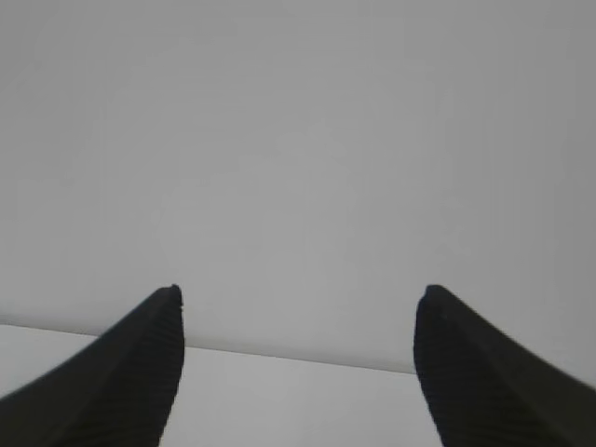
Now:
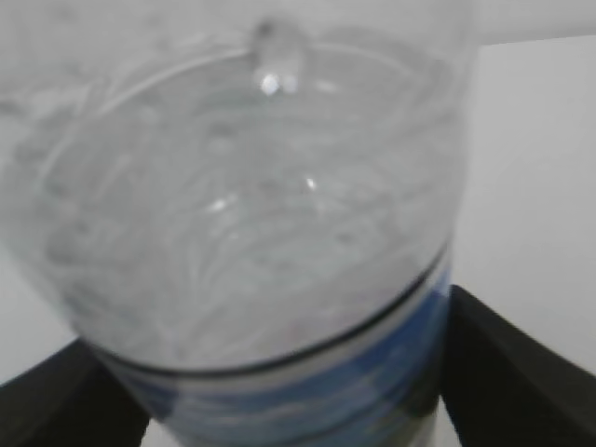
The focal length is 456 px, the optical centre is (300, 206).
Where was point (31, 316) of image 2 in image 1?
out of view
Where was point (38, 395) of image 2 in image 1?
on the gripper
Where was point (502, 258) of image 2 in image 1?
out of view
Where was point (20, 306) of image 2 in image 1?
out of view
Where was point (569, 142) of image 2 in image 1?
out of view
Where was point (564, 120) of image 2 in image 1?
out of view
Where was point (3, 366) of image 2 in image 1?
out of view
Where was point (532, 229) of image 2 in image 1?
out of view
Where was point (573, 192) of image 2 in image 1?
out of view
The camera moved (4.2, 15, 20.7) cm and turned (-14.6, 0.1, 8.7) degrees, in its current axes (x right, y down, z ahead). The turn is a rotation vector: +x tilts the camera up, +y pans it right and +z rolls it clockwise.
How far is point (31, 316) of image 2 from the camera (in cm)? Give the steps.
Same point in image 1: out of view, so can't triangulate
Depth ≈ 21.8 cm
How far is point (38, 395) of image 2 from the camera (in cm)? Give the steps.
Same point in image 1: it moves with the camera, so can't triangulate
Depth ≈ 6.9 cm
